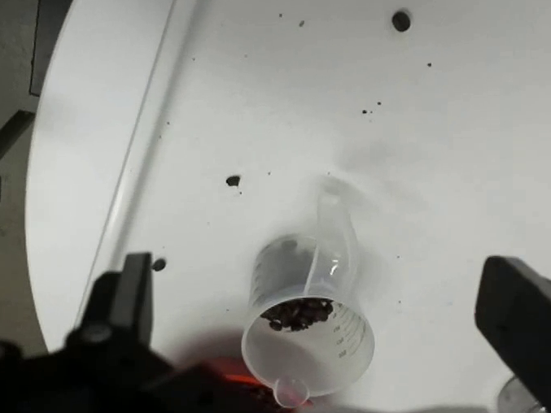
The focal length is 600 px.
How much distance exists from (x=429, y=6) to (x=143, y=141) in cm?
19.8

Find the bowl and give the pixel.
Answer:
(233,370)

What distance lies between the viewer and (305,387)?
1.390ft

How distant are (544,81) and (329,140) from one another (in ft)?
0.458

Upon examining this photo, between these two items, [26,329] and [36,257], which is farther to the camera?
[26,329]

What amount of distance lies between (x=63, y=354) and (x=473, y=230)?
0.395 meters

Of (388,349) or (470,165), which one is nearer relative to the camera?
(470,165)

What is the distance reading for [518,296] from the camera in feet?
0.495

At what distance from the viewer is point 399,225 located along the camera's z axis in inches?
17.86

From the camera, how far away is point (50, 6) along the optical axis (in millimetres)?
1055

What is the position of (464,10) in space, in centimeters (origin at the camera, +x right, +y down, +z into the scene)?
(11.3, -11.9, 38.2)

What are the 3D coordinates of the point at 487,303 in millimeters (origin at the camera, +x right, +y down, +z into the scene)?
(55, 25, 164)

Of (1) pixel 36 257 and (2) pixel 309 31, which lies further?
(1) pixel 36 257

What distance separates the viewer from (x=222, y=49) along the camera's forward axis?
14.96 inches

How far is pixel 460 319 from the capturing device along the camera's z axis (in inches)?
19.72

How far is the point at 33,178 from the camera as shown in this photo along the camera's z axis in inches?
16.34

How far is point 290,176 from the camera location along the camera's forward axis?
1.399ft

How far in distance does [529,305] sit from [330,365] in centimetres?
29.6
